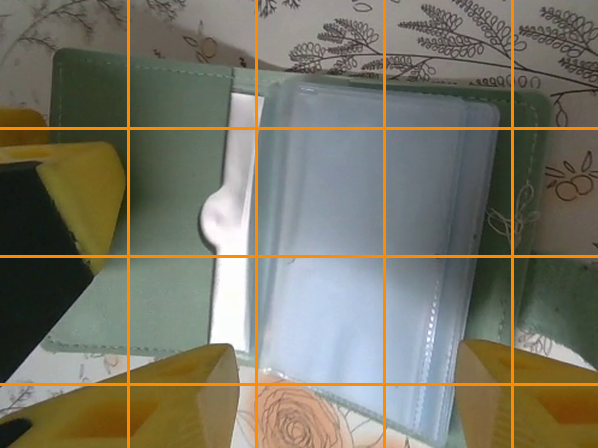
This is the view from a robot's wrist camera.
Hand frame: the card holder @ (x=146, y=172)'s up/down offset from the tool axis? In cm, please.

Up by 0.7 centimeters.

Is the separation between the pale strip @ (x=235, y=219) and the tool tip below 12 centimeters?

Yes.

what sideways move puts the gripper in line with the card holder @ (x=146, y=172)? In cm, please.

Left by 6.7 centimeters.

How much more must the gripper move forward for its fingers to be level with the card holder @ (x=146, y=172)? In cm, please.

7.8 centimeters.

